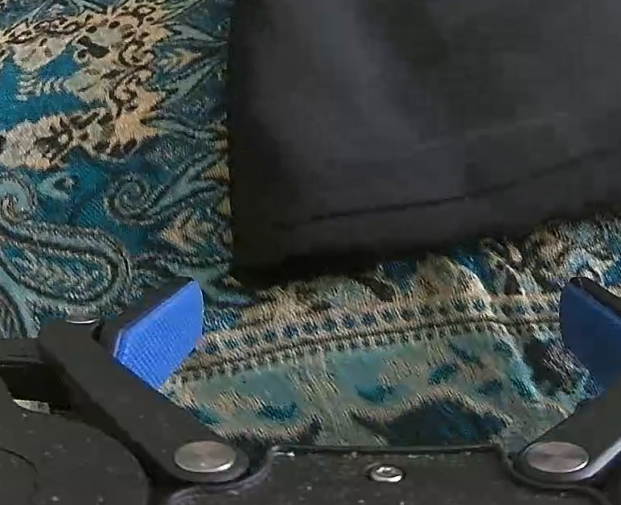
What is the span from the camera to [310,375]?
0.566 feet

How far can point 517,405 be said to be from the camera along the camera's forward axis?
0.524ft

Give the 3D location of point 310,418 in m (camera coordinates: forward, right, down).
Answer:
(0.166, -0.001, 0.047)

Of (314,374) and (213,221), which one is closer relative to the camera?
(314,374)

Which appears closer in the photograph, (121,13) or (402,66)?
(402,66)

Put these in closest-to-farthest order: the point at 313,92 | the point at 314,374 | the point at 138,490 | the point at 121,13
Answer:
the point at 138,490 → the point at 314,374 → the point at 313,92 → the point at 121,13

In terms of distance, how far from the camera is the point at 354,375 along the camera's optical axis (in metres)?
0.171

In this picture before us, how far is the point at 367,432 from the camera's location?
16.2cm

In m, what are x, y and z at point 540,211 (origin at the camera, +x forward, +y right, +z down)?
(0.174, 0.070, -0.011)

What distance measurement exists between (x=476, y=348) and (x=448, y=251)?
3.3 centimetres

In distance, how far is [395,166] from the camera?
0.581ft

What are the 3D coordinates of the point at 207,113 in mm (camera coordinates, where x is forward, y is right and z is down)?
(227, -40, -53)

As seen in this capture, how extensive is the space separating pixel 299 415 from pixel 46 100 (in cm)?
17.6

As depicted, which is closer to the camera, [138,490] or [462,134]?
[138,490]

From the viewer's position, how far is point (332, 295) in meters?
0.184

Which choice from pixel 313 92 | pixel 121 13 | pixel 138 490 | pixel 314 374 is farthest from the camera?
pixel 121 13

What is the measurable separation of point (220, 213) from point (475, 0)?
0.439 ft

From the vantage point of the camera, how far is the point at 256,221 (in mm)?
175

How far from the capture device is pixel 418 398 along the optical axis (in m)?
0.165

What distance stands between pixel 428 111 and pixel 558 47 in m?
0.063

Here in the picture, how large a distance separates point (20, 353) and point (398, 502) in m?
0.069

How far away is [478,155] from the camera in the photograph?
0.578 feet

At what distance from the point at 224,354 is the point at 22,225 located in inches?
3.78
